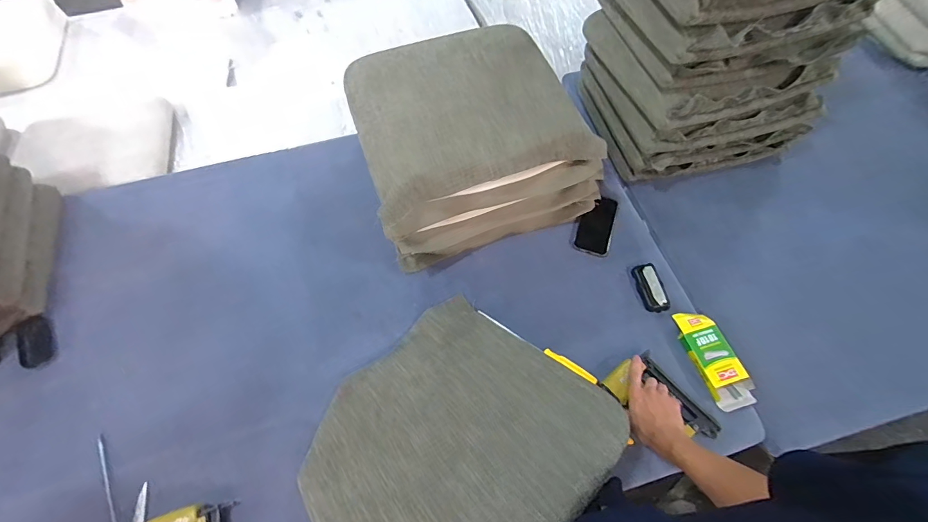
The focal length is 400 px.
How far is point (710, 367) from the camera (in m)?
0.795
